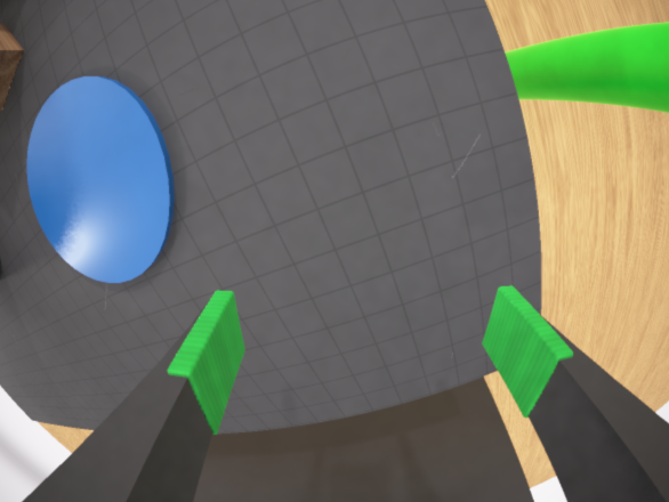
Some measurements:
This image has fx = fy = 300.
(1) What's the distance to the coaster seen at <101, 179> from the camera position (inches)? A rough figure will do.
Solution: About 4 inches from the camera.
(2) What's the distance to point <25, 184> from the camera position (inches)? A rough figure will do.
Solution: About 4 inches from the camera.
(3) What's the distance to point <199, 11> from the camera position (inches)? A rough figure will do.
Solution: About 3 inches from the camera.
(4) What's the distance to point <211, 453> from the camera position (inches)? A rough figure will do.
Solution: About 16 inches from the camera.
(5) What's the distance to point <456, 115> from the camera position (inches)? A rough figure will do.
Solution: About 4 inches from the camera.
